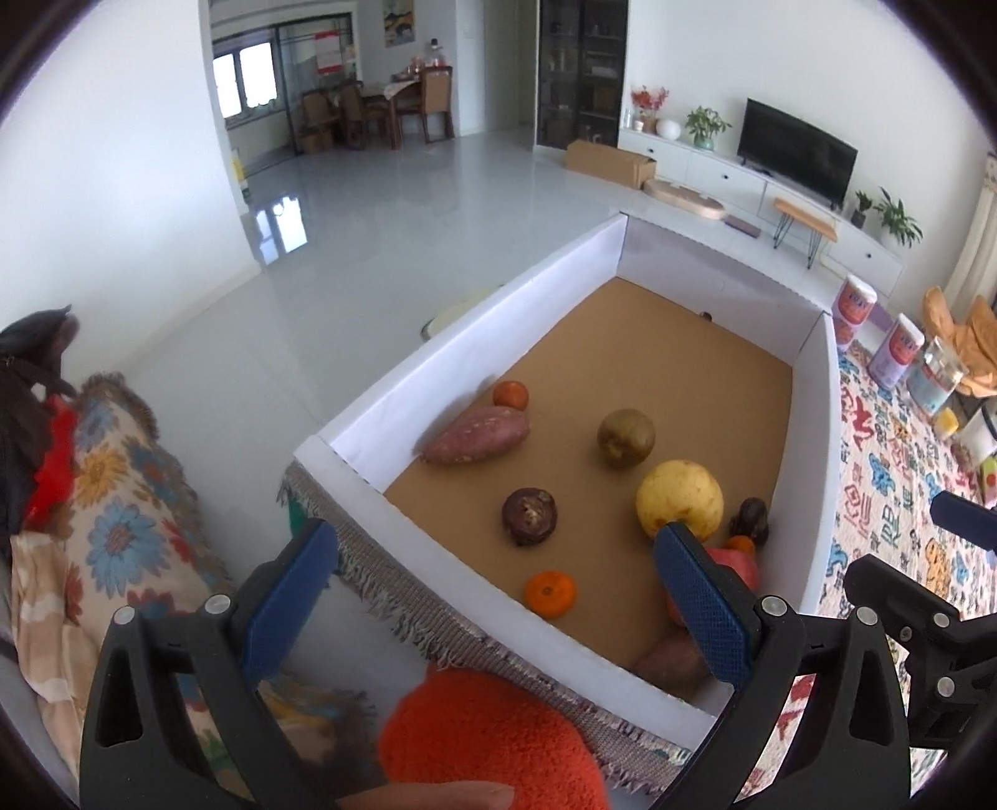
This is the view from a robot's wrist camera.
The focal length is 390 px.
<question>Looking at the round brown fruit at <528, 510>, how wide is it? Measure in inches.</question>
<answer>~1.5 inches</answer>
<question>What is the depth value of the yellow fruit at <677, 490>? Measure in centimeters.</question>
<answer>~21.6 centimeters</answer>
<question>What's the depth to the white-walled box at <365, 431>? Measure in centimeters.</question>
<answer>~23.7 centimeters</answer>
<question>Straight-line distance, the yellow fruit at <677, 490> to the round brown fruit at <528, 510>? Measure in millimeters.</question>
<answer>~102 millimeters</answer>
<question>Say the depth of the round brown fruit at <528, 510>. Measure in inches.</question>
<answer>~10.2 inches</answer>
